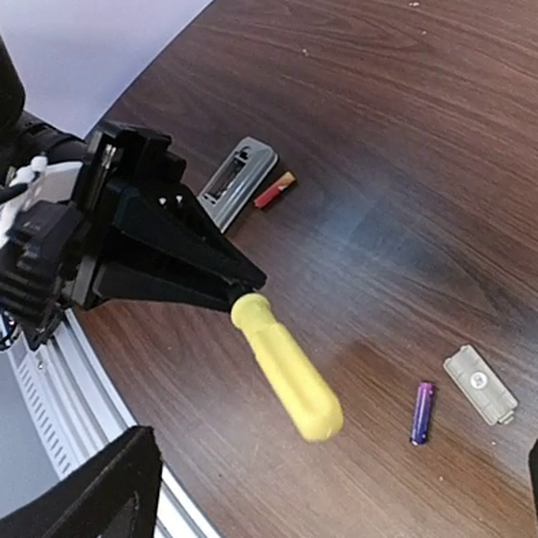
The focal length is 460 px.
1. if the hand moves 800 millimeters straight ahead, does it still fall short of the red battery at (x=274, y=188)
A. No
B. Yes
A. No
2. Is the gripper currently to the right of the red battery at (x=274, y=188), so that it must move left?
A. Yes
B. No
A. Yes
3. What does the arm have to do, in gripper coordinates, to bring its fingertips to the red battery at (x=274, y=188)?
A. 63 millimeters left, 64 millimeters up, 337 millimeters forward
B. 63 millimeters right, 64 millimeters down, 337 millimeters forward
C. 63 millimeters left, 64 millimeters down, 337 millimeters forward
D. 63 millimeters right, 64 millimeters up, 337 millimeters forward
C. 63 millimeters left, 64 millimeters down, 337 millimeters forward
